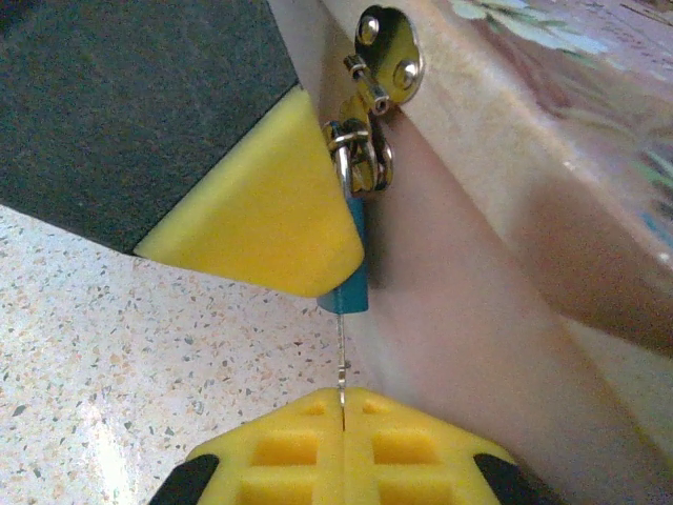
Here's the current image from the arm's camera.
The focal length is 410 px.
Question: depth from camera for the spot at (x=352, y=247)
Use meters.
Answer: The camera is separated from the spot at (x=352, y=247) by 0.084 m.

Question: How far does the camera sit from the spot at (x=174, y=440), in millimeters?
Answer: Along the camera's viewing axis, the spot at (x=174, y=440) is 160 mm out.

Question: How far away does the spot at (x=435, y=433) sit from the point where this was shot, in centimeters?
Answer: Along the camera's viewing axis, the spot at (x=435, y=433) is 7.0 cm out.

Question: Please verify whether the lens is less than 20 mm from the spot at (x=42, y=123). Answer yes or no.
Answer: No.

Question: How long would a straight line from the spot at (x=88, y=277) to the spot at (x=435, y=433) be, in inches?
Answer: From the spot at (x=88, y=277) to the spot at (x=435, y=433) it is 7.7 in.

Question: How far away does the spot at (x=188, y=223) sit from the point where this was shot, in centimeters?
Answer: Measured from the camera, the spot at (x=188, y=223) is 6.2 cm away.

